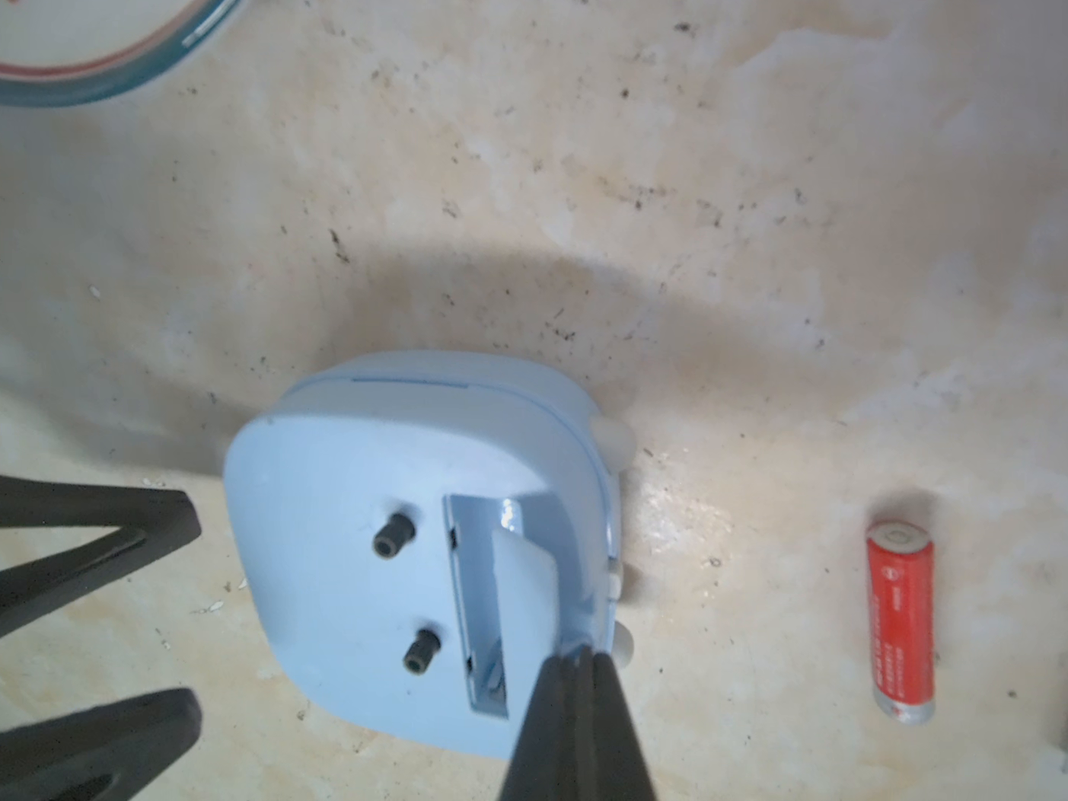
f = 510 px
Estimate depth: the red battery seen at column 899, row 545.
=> 12 cm
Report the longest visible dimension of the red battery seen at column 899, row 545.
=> 5 cm
